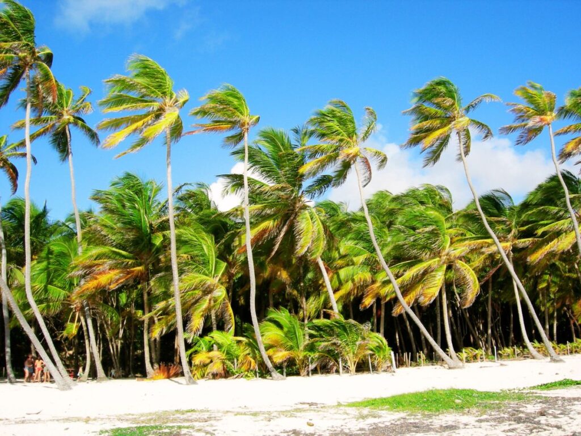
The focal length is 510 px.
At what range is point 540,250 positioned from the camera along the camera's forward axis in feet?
70.0

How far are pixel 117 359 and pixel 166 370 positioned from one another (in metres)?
6.34

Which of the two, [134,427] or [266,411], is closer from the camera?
[134,427]

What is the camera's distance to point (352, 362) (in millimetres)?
17531

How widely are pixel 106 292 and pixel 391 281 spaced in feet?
37.3

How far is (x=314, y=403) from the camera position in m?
12.0

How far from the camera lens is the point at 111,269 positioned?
61.9ft

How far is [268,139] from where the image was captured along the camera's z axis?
806 inches

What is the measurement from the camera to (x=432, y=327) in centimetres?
2797

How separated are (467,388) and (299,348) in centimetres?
594

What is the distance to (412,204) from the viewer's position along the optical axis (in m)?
24.7

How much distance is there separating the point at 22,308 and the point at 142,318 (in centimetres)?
518

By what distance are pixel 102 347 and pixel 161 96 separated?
1653 cm

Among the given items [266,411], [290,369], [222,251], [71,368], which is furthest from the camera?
[71,368]

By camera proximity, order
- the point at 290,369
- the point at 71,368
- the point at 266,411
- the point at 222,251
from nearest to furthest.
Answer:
1. the point at 266,411
2. the point at 290,369
3. the point at 222,251
4. the point at 71,368

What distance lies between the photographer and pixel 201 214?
76.9 feet

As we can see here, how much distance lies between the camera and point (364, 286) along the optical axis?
23172mm

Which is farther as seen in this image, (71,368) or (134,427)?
(71,368)

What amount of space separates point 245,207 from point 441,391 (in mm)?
9270

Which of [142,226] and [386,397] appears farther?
[142,226]

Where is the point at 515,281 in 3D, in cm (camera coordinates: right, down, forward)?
(891, 251, 2023)

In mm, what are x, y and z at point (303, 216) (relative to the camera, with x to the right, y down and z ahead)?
(483, -75, 19328)

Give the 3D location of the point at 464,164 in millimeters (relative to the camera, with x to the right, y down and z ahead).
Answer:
(7109, -2185, 20812)
